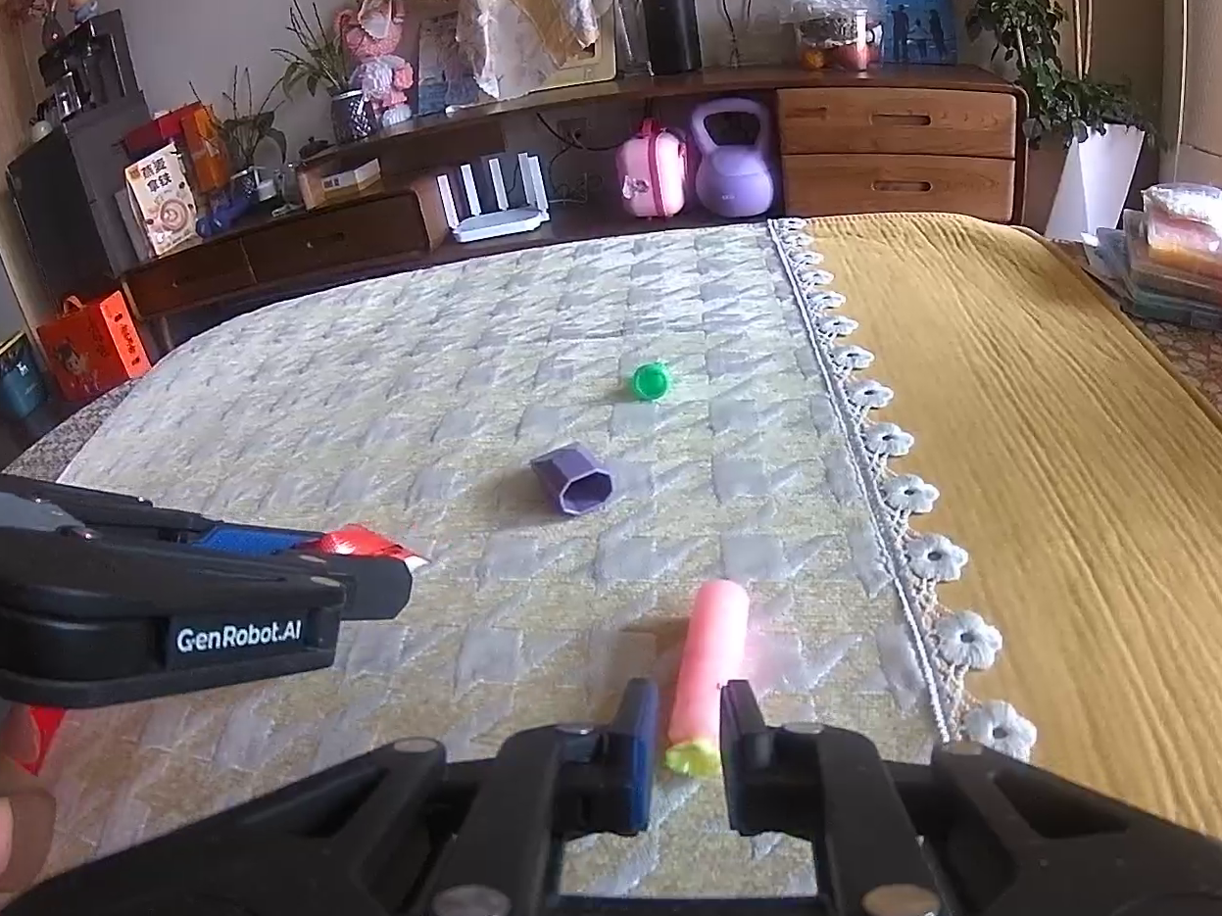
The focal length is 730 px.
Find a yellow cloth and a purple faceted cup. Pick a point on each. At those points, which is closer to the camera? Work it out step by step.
Yellow cloth: at (1197, 663), depth ≈ 18.4 cm
Purple faceted cup: at (576, 482), depth ≈ 27.3 cm
Depths: 18.4 < 27.3
Closer to the camera: yellow cloth
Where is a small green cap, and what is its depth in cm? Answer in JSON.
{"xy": [653, 376], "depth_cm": 32.3}
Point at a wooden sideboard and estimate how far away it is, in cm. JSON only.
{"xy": [892, 137], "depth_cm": 129.7}
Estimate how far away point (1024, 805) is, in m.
0.074
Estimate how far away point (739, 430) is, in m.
0.302
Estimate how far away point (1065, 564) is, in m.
0.224
